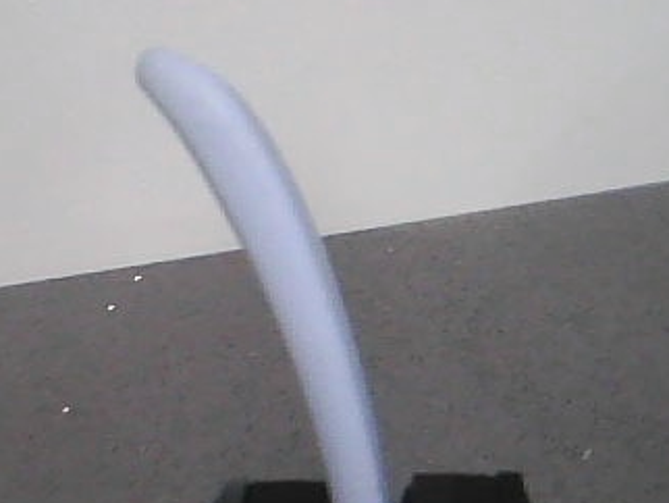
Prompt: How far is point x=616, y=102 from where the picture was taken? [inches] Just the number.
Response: 29.0

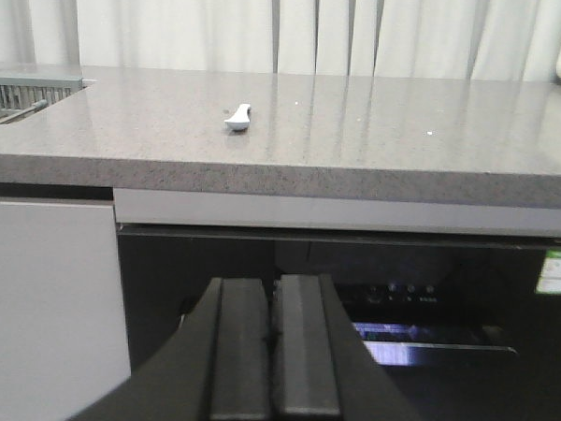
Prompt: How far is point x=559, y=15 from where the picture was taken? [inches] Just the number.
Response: 41.8

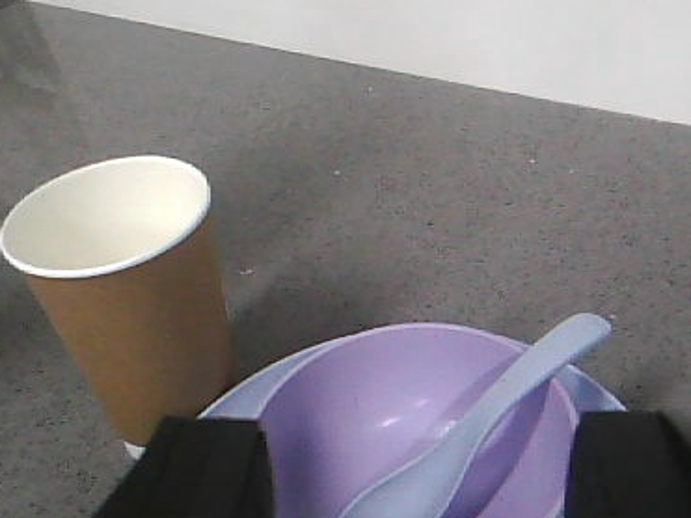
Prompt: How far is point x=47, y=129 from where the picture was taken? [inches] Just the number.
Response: 30.7

